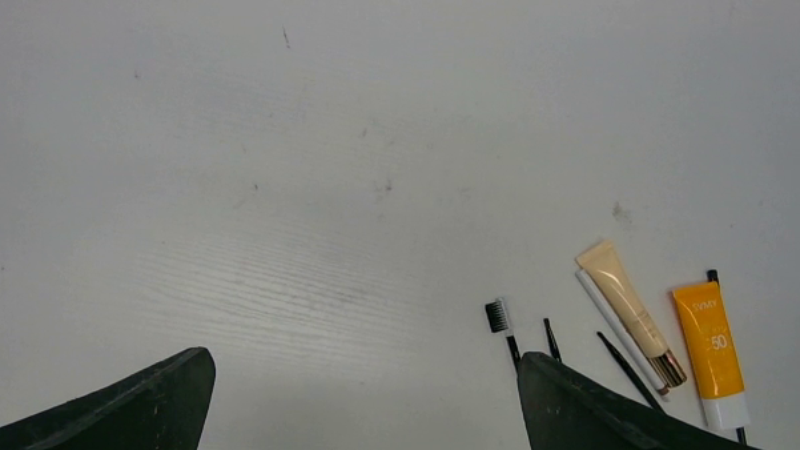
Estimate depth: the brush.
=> around 38.8 centimetres
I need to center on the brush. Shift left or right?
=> right
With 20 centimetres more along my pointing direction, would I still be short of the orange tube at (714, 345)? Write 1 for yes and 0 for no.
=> 0
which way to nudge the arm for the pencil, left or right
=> right
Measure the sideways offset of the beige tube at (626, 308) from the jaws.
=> right by 19.1 centimetres
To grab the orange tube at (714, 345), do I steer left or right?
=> right
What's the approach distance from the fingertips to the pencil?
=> around 13.8 centimetres
